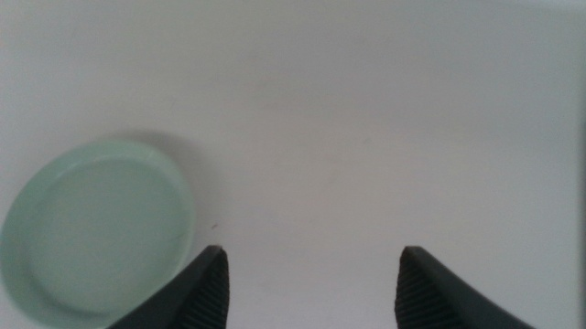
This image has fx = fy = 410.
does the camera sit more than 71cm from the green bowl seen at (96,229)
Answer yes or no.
no
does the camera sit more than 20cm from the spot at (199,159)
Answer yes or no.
yes
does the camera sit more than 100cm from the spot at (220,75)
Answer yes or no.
no
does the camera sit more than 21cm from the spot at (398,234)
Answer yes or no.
yes
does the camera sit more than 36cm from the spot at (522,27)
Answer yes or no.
yes
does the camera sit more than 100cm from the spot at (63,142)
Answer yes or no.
no
